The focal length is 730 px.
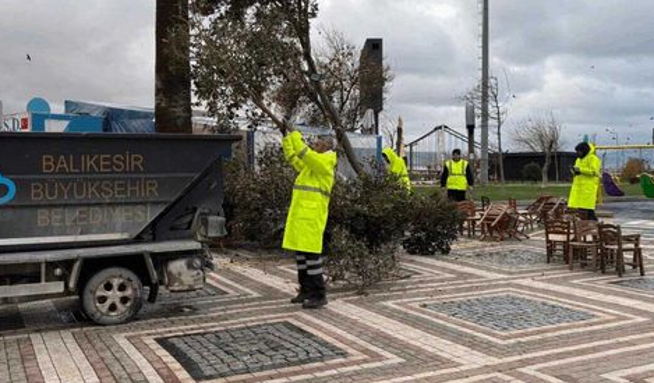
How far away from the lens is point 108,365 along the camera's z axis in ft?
18.0

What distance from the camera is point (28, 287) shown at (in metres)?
6.40

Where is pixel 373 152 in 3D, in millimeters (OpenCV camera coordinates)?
(1360, -1158, 21532)

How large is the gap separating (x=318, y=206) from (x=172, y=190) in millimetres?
1605

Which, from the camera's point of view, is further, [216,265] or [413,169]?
[413,169]

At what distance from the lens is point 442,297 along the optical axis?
8263mm

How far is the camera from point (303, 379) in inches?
205

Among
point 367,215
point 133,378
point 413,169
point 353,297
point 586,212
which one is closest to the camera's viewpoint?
point 133,378

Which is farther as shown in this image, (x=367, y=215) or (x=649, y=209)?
(x=649, y=209)

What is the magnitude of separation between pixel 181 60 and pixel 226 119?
1.10 metres

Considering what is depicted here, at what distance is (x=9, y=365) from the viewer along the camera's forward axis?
550 centimetres

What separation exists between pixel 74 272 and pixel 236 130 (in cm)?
658

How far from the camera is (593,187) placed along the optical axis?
12.0 metres

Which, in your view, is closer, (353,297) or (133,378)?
(133,378)

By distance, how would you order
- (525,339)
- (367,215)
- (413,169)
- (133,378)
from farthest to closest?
(413,169)
(367,215)
(525,339)
(133,378)

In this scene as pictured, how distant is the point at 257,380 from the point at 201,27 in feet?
20.6

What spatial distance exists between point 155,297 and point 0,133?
7.02 feet

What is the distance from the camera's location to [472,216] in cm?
1440

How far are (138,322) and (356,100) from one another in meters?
18.0

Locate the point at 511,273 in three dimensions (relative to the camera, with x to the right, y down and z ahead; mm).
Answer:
(2500, 1115, 9969)

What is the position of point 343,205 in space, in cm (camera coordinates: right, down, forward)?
(23, 19, 1002)

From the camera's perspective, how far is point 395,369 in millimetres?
5475

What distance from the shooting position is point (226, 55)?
969 cm
